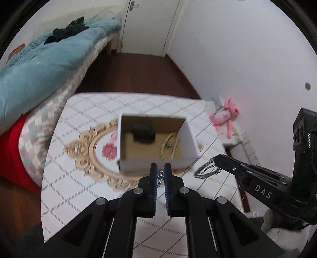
1. Tell me how far into the scene the white checked cloth @ (x=83, y=190) sits, measured from the camera. Tell me briefly.
8.5 in or so.
2. Hey, which is nearer the camera, the pink plush toy @ (x=225, y=116) or the spot at pixel (x=119, y=130)? Answer in a sentence.
It looks like the spot at pixel (x=119, y=130) is nearer.
3. Please estimate how far the white checked cloth @ (x=83, y=190) lies from the pink plush toy @ (x=225, y=116). Tell me briefly.
Close to 36.8 in.
4. What's the distance to the spot at pixel (x=117, y=82) from the camera position? Answer in a sentence.
It's roughly 47.6 in from the lens.
5. In this image, is the spot at pixel (x=178, y=124) over 20 in away from the camera?
no
